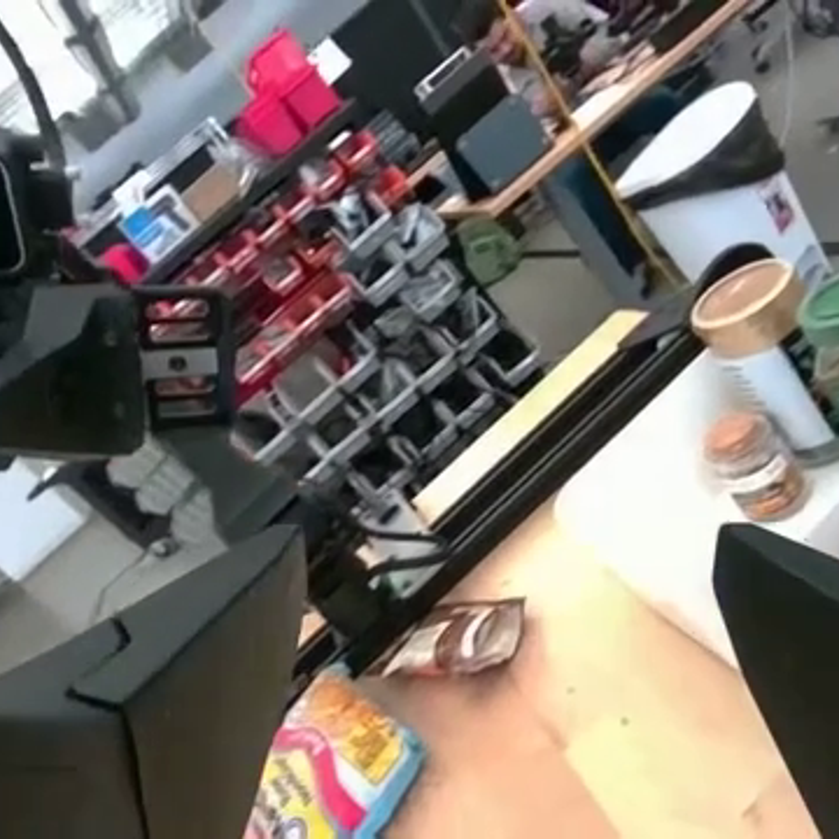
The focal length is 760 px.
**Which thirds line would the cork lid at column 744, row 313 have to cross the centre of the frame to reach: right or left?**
Left.

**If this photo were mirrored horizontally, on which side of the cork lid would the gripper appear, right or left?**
Right.

